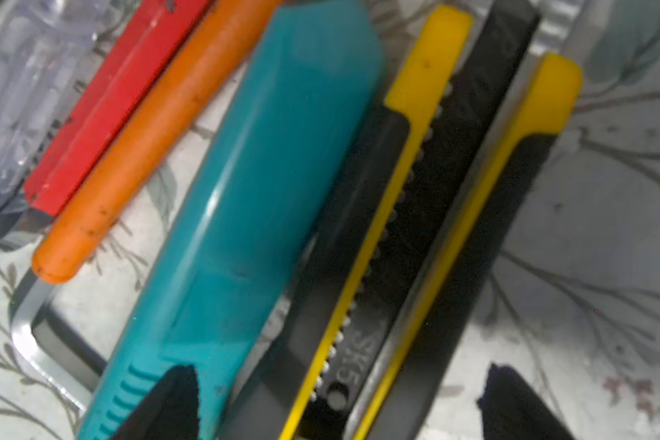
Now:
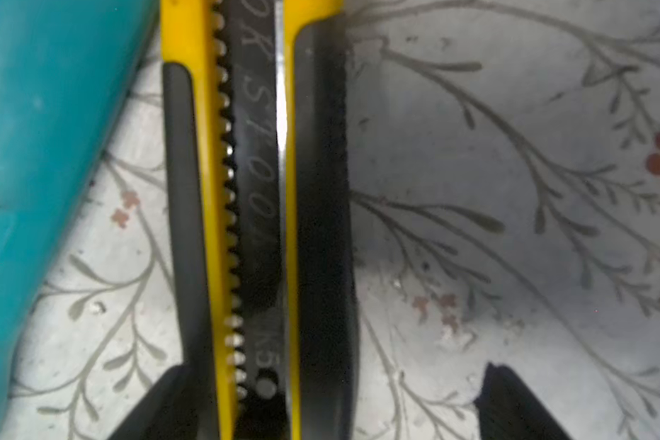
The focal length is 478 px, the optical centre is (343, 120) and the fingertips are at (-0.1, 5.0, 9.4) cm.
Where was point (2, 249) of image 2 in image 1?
[238, 309]
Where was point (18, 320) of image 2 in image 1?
[240, 366]
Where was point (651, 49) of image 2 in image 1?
out of view
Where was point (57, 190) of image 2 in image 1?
[282, 264]
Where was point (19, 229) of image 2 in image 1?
[252, 294]
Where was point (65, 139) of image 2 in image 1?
[292, 223]
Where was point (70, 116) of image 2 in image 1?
[298, 203]
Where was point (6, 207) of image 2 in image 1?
[245, 276]
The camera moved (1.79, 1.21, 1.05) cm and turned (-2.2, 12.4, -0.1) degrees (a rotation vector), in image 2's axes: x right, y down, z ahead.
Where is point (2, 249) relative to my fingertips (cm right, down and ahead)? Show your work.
Same point in image 1: (238, 309)
Lens distortion: small
Without the rotation = (238, 309) rotated by (2.2, -12.4, 0.1) degrees = (124, 301)
Parallax in x = 124 - 2 = 122 px
Pixels from centre = 124 - 343 = -219 px
Depth = (focal length * move right - pixels from centre * move ahead) / parallax = (478 * 1.79 - (-219) * 1.05) / 122 = (855.62 - (-229.95)) / 122 = 1085.57 / 122 = 8.9 cm
Right of the camera = (x - centre x) * depth / focal length = (2 - 343) * 8.9 / 478 = -6.3 cm
Down from the camera = (y - centre y) * depth / focal length = (249 - 120) * 8.9 / 478 = 2.4 cm
Offset = (right, down, depth) - fingertips = (-6.3, 2.4, 8.9) - (-0.1, 5.0, 9.4) = (-6.2, -2.6, -0.5) cm
Between the fingers? no
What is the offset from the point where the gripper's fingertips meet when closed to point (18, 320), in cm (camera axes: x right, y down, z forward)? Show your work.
Same point in image 1: (240, 366)
Lens distortion: small
Without the rotation = (240, 366) rotated by (2.2, -12.4, 0.1) degrees = (127, 360)
Parallax in x = 127 - 18 = 109 px
Pixels from centre = 127 - 343 = -216 px
Depth = (focal length * move right - pixels from centre * move ahead) / parallax = (478 * 1.79 - (-216) * 1.05) / 109 = (855.62 - (-226.8)) / 109 = 1082.42 / 109 = 9.9 cm
Right of the camera ~ -6.7 cm
Down from the camera ~ 3.9 cm
Offset = (right, down, depth) - fingertips = (-6.7, 3.9, 9.9) - (-0.1, 5.0, 9.4) = (-6.6, -1.1, 0.5) cm
Between the fingers? no
